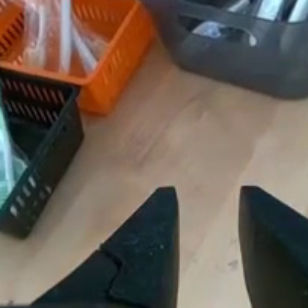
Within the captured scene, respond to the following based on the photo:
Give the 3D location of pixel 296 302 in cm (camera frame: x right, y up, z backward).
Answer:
(2.1, -2.2, -7.3)

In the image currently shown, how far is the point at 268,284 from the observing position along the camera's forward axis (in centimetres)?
8.5

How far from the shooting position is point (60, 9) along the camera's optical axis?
0.365 meters

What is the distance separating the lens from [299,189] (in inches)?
11.77

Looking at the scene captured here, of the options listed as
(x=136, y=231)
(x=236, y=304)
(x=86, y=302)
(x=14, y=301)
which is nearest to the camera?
(x=86, y=302)

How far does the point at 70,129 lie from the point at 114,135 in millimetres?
39

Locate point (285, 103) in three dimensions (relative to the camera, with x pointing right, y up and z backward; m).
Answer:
(0.091, 0.035, -0.334)

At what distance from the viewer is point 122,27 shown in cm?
33.5

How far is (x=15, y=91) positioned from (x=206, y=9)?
0.154 meters

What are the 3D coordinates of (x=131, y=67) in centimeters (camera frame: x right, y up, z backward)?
(-1.7, 6.7, -37.5)

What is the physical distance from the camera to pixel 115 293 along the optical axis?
6.3 centimetres

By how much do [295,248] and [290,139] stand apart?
0.253 meters

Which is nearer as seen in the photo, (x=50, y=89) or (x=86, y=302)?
(x=86, y=302)

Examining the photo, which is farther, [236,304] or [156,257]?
[236,304]

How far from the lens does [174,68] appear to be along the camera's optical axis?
37.8cm

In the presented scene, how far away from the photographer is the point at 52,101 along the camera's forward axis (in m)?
0.345

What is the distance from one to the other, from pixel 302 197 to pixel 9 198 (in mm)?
175

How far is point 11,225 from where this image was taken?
11.86 inches

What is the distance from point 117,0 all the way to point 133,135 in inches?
4.68

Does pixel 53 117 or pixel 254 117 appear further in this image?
pixel 53 117

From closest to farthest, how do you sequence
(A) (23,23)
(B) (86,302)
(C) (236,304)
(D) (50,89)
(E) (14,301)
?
(B) (86,302) < (C) (236,304) < (E) (14,301) < (D) (50,89) < (A) (23,23)

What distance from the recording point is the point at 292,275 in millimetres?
74

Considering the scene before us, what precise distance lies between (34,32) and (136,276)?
348 mm
